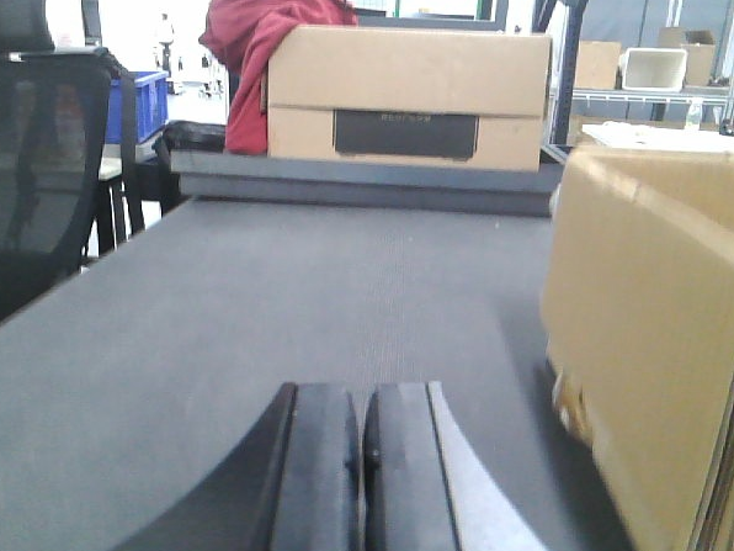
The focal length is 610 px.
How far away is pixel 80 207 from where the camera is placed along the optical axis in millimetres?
1150

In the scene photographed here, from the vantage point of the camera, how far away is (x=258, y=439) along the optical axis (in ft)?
0.294

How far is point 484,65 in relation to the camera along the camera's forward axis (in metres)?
0.963

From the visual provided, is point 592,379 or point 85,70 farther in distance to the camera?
point 85,70

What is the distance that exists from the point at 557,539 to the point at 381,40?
795mm

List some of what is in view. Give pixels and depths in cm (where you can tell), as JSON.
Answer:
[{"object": "black mesh chair", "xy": [33, 163]}, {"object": "red cloth", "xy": [261, 33], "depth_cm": 95.6}, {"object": "carton", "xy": [649, 335], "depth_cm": 33.4}]

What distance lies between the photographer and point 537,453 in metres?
0.436

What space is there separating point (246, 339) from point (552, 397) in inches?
10.78

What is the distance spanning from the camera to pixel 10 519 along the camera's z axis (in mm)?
355

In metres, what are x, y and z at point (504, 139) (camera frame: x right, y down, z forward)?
(0.225, -0.223, 0.999)

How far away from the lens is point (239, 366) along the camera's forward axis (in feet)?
1.729

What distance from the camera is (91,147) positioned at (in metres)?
1.122

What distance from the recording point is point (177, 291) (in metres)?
0.673

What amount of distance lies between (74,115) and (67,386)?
2.571 feet

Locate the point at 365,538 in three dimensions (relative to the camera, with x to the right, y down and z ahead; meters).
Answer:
(0.000, 0.032, 0.076)

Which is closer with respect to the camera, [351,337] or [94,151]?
[351,337]

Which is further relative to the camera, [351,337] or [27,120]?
[27,120]

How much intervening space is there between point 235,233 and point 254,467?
815 mm
